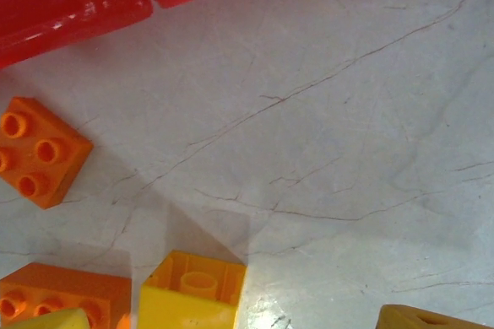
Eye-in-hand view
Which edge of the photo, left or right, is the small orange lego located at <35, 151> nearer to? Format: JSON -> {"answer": "left"}
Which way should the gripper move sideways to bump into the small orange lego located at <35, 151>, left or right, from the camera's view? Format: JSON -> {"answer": "left"}
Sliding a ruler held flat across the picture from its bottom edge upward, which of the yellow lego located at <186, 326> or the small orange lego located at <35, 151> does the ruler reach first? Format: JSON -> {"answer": "the yellow lego"}
